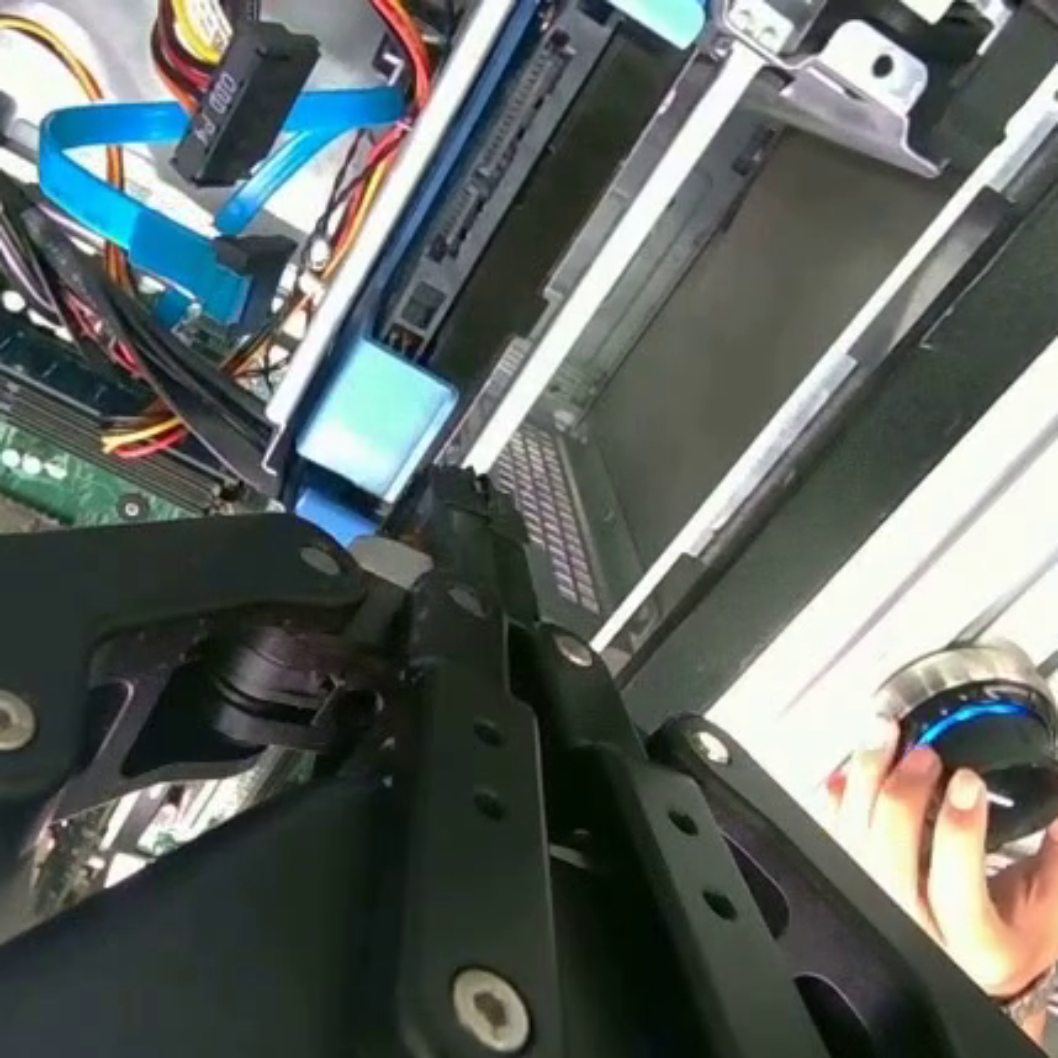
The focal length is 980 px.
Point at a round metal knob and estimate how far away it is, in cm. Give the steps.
Position in the image: (975, 718)
Opposite edges: (941, 649), (1023, 837)
Size in the image = √((1023 - 941)² + (837 - 649)²) = 205 px
Real size ≈ 7.7 cm
Distance = focal length · real size / size in the image = 980 · 7.7 / 205 = 36.8 cm
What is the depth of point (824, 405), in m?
0.170
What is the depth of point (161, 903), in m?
0.068
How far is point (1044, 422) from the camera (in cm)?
34.7
